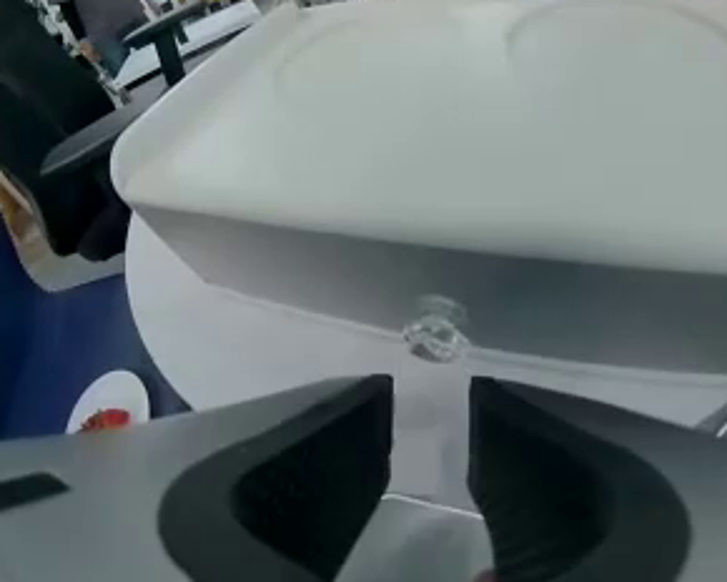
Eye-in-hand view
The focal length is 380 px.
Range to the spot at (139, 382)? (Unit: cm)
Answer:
47.0
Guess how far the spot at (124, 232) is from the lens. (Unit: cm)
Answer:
69.3
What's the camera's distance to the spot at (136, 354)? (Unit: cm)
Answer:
51.2
